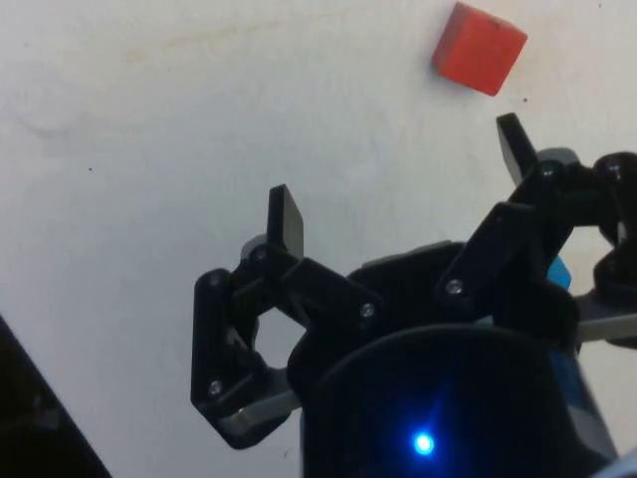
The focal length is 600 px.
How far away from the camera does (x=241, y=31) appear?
494mm

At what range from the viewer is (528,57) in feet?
1.64

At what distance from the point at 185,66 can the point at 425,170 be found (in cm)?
22.7

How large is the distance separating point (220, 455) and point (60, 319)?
0.832 feet

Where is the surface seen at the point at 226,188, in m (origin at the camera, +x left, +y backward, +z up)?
(0.088, -0.564, 0.057)

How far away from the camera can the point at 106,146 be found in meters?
0.55

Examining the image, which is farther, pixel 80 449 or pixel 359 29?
pixel 80 449

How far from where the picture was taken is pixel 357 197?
564mm

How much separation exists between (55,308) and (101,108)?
23.0 centimetres

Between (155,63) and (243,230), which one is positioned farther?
(243,230)

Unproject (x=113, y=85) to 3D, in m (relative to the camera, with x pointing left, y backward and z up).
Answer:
(0.176, -0.519, 0.140)

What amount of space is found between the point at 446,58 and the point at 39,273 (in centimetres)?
44.3

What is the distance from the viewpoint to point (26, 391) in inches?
27.39

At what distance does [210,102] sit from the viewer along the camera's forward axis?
1.717 ft

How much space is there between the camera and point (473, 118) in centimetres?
52.4

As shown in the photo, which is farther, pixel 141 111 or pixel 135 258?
pixel 135 258

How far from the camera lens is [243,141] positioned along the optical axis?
0.54 m
